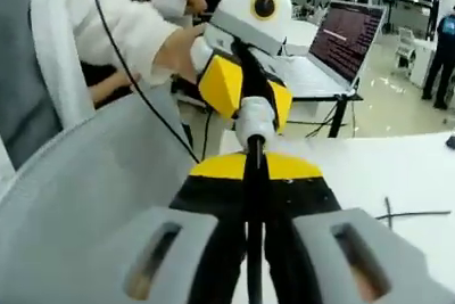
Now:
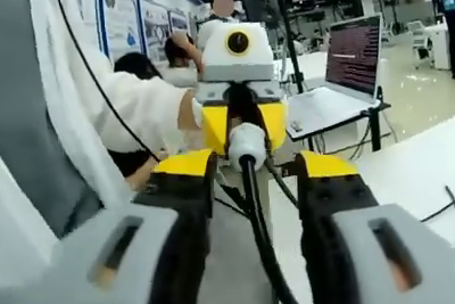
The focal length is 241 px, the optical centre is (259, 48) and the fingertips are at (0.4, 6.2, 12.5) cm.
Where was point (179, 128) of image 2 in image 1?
[153, 61]
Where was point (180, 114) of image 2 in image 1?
[162, 48]
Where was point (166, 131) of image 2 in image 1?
[137, 57]
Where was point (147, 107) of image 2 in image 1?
[127, 28]
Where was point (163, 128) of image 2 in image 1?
[135, 53]
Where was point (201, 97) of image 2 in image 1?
[211, 41]
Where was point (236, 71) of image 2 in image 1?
[246, 31]
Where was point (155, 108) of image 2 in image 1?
[134, 32]
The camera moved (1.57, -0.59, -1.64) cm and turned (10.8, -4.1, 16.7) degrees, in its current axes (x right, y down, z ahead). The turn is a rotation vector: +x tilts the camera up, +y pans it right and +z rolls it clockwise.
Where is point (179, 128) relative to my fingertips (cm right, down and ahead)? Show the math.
Match in image 1: (153, 61)
Lens distortion: too large to triangulate
Estimated depth ~ 32.5 cm
Right of the camera ~ -11.7 cm
Down from the camera ~ 11.6 cm
From the fingertips = (right, down, depth) - fingertips = (-11.7, 11.6, 32.5) - (0.4, 6.2, 12.5) = (-12.1, 5.4, 20.0) cm
Between the fingers? no
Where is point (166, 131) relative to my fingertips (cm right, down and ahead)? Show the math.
Match in image 1: (137, 57)
Lens distortion: too large to triangulate
Estimated depth ~ 32.3 cm
Right of the camera ~ -13.7 cm
Down from the camera ~ 12.3 cm
From the fingertips = (right, down, depth) - fingertips = (-13.7, 12.3, 32.3) - (0.4, 6.2, 12.5) = (-14.1, 6.1, 19.8) cm
Between the fingers? no
